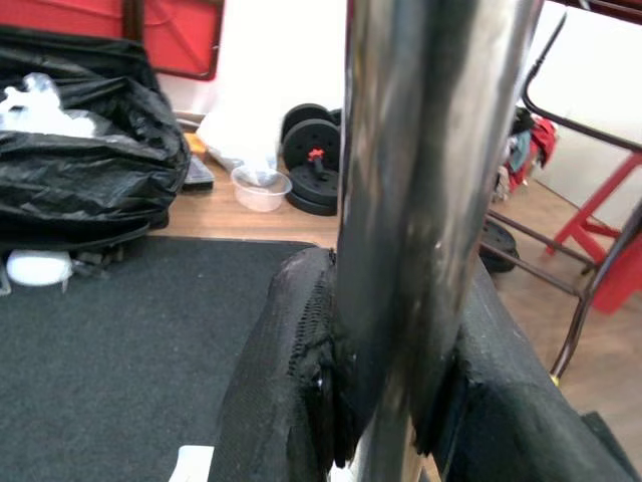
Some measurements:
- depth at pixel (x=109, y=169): 0.71 metres
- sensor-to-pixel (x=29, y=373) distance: 0.56 metres
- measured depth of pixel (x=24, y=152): 0.64 metres
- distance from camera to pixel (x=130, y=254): 0.80 metres
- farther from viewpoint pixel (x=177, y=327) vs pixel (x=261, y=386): Pixel (x=177, y=327)
